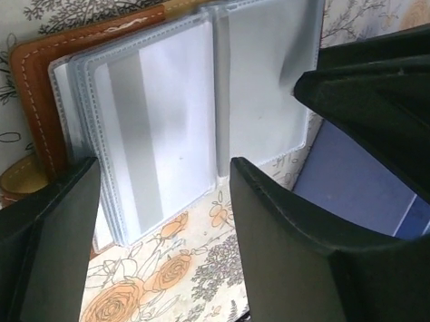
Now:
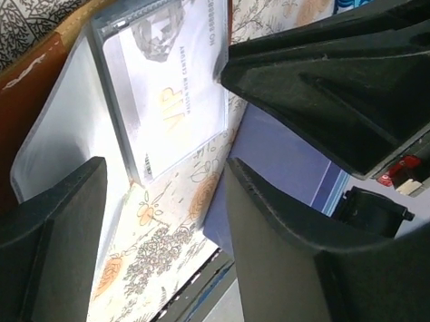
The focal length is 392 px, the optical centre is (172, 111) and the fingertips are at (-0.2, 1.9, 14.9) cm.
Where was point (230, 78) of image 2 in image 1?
[303, 91]
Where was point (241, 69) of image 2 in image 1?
[314, 82]
